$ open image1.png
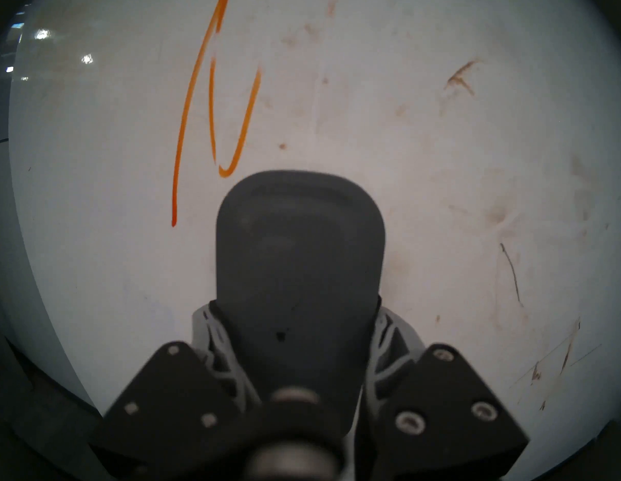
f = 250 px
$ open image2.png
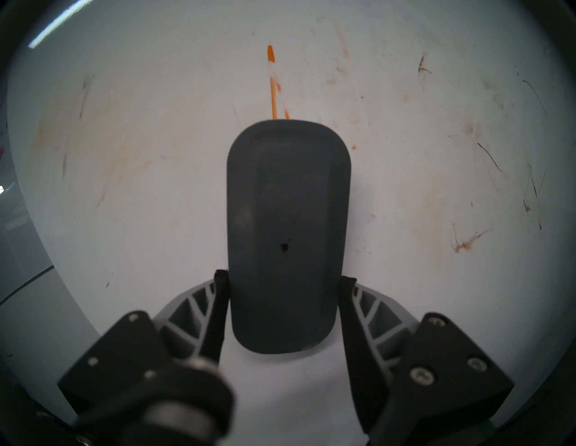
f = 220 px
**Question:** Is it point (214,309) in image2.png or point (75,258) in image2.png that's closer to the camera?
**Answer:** Point (214,309) in image2.png is nearer the lens.

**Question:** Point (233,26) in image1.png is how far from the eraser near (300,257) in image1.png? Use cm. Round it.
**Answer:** 9 cm or so.

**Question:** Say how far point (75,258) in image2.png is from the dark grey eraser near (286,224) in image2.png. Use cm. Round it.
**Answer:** Somewhere around 13 cm.

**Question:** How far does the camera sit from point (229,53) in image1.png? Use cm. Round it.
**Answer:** Looks like 8 cm.

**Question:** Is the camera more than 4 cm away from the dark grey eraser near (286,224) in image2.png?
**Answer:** Yes

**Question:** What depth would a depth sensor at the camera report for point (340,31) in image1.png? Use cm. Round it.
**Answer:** 8 cm, roughly.

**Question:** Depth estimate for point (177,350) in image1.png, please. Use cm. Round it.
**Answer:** It's about 7 cm away.

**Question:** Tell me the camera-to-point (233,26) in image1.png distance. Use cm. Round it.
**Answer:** 8 cm.

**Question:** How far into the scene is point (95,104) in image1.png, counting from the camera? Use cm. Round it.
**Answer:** Looks like 10 cm.

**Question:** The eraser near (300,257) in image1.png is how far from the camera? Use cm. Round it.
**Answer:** Maybe 9 cm.

